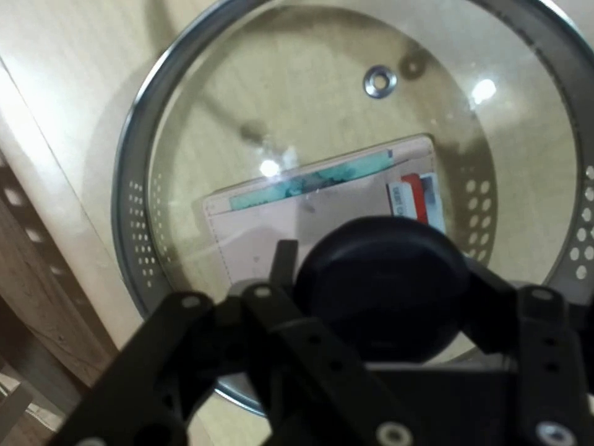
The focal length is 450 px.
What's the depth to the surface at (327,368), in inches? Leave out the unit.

3.4

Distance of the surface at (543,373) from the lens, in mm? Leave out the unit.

88

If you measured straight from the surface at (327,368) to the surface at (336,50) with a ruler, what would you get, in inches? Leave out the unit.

6.3

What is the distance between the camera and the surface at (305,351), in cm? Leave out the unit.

9.2

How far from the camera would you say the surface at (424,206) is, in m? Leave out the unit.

0.222

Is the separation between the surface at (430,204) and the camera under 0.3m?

yes

